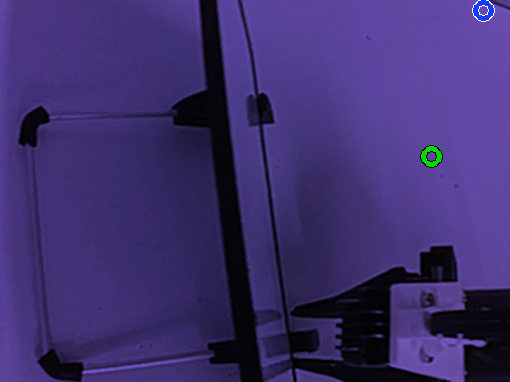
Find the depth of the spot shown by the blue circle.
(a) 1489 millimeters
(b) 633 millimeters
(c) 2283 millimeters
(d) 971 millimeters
b
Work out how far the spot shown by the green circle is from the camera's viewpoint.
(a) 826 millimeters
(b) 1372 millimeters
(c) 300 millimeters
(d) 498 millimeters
d
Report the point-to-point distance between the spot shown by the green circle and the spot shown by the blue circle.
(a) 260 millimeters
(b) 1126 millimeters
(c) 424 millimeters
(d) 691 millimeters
a
